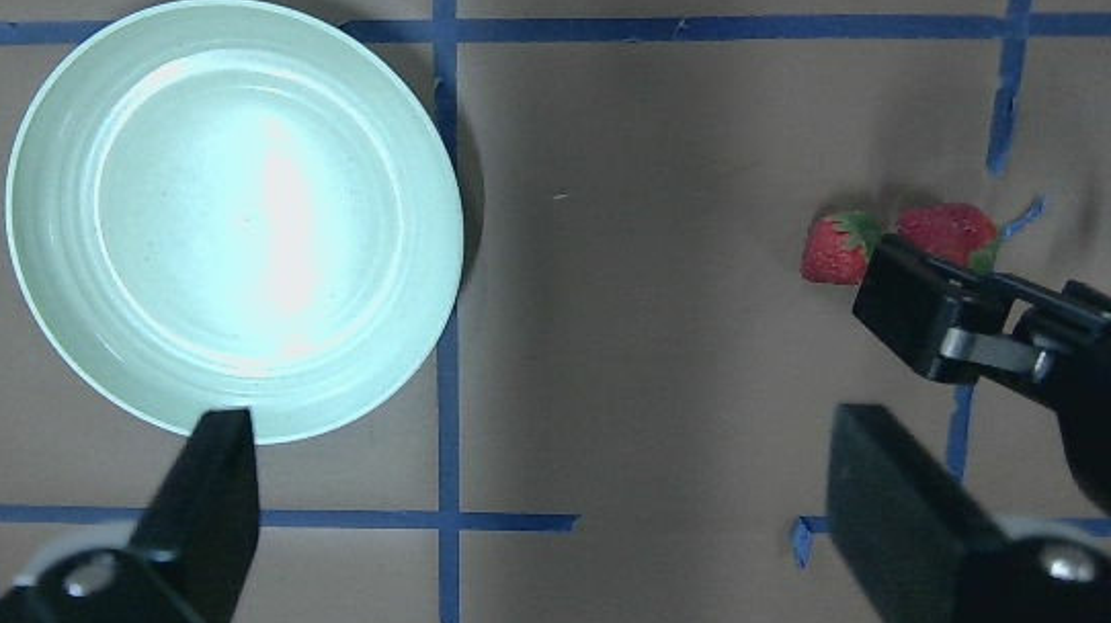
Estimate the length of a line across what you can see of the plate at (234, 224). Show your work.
Real span ≈ 19.6 cm
Opposite edges: (7, 191), (461, 245)
Span in the image = √((461 − 7)² + (245 − 191)²) = 457 px
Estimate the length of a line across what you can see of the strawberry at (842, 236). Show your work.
Real span ≈ 3.0 cm
Opposite edges: (832, 281), (849, 212)
Span in the image = √((849 − 832)² + (281 − 212)²) = 71 px
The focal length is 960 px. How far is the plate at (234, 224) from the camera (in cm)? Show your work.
Distance = focal length × real span / span in the image = 960 × 19.6 / 457 = 41.2 cm
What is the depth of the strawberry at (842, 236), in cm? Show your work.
Distance = focal length × real span / span in the image = 960 × 3.0 / 71 = 40.6 cm
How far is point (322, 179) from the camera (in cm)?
41.9
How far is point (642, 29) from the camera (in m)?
0.404
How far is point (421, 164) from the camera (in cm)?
40.6
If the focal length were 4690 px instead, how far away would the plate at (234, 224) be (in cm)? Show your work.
Distance = focal length × real span / span in the image = 4690 × 19.6 / 457 = 201.1 cm
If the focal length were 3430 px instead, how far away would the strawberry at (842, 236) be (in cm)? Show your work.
Distance = focal length × real span / span in the image = 3430 × 3.0 / 71 = 144.9 cm
